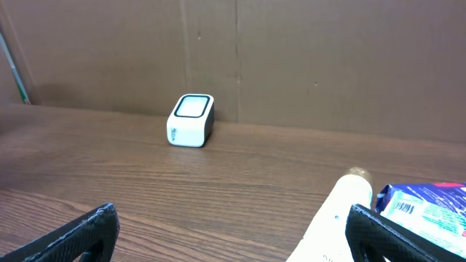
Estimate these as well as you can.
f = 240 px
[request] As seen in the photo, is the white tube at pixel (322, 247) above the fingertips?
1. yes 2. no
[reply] 2.
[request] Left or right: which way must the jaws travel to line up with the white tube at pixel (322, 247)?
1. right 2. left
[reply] 1.
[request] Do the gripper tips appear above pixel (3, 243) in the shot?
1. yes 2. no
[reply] 1.
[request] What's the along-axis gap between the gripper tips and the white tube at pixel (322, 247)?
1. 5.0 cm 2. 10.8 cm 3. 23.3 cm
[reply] 2.
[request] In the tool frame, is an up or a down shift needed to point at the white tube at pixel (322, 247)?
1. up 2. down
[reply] 2.
